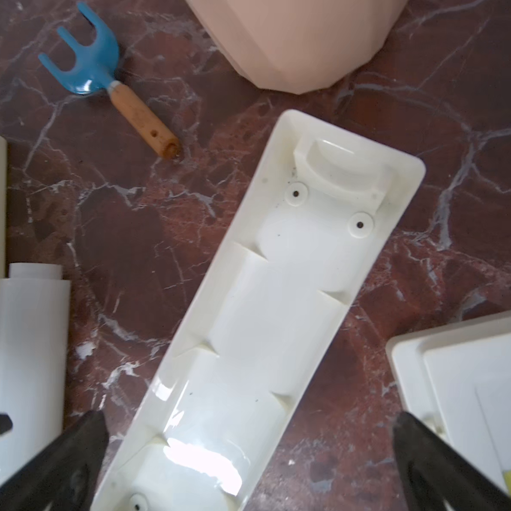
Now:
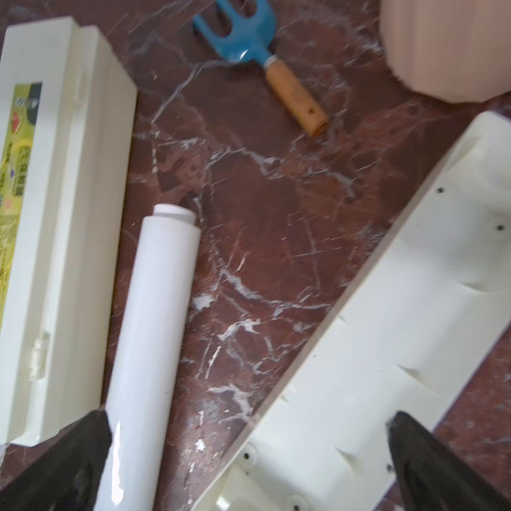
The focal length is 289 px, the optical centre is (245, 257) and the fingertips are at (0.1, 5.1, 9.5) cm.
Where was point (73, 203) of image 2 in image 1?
out of view
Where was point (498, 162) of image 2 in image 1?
[332, 156]
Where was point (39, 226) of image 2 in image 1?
out of view
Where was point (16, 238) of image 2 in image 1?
out of view
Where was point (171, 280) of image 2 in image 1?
[32, 340]
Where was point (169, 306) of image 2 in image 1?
[34, 367]
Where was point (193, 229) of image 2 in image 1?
[58, 282]
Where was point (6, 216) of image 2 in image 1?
out of view
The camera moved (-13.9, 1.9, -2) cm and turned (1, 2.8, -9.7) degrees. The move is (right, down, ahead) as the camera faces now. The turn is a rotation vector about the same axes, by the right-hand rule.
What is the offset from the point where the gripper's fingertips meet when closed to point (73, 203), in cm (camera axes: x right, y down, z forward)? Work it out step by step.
Match in image 1: out of view, so can't triangulate
Depth by eye ≈ 24.7 cm
Right of the camera ≈ -14.6 cm
Down from the camera ≈ -4.3 cm
Offset = (right, down, depth) - fingertips = (-14.6, -4.3, 24.7) - (0.1, 5.1, 9.5) = (-14.7, -9.4, 15.2) cm
If I closed now, would that point be between the fingertips? no
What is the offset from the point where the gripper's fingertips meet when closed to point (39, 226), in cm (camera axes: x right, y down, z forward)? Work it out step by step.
Match in image 1: out of view, so can't triangulate
Depth by eye ≈ 23.4 cm
Right of the camera ≈ -16.7 cm
Down from the camera ≈ -2.3 cm
Offset = (right, down, depth) - fingertips = (-16.7, -2.3, 23.4) - (0.1, 5.1, 9.5) = (-16.8, -7.4, 13.9) cm
If I closed now, would that point be between the fingertips? no
